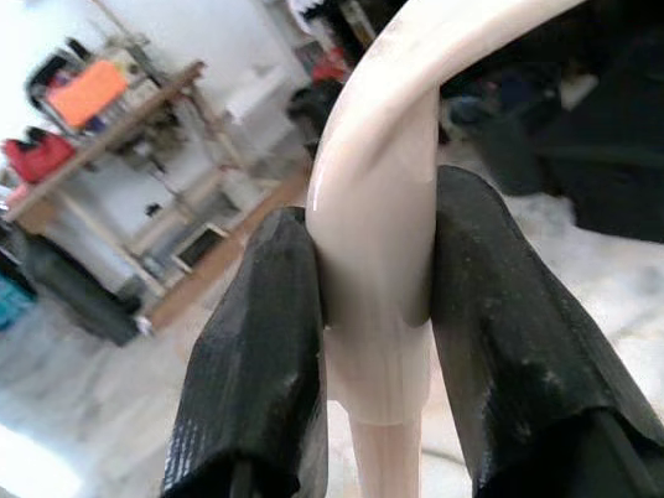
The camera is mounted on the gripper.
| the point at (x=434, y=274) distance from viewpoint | 79 mm |
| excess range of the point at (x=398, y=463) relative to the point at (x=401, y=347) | 37 mm |
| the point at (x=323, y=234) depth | 76 mm |
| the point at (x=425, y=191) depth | 73 mm |
